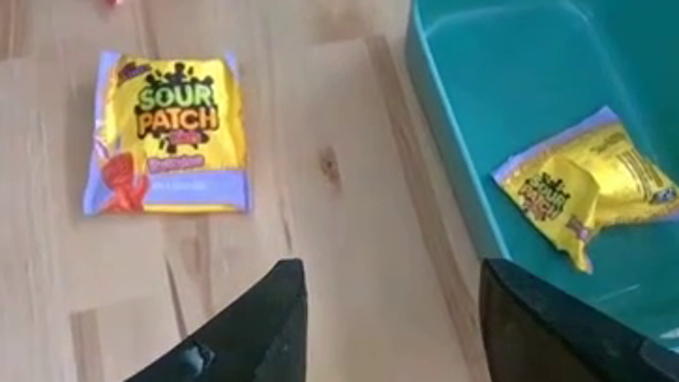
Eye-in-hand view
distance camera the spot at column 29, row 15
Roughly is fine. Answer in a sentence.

The photo places the spot at column 29, row 15 at a depth of 12 inches.

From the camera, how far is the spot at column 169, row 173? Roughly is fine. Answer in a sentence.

The camera sees the spot at column 169, row 173 at a depth of 11 inches.

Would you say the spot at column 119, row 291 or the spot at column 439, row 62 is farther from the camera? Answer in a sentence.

Between the spot at column 439, row 62 and the spot at column 119, row 291, the one that lies farther from the camera is the spot at column 439, row 62.

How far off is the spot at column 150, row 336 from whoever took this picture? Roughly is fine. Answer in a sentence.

Relative to the camera, the spot at column 150, row 336 sits at a depth of 10 inches.

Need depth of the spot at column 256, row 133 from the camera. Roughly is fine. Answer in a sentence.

The range from the camera to the spot at column 256, row 133 is 12 inches.

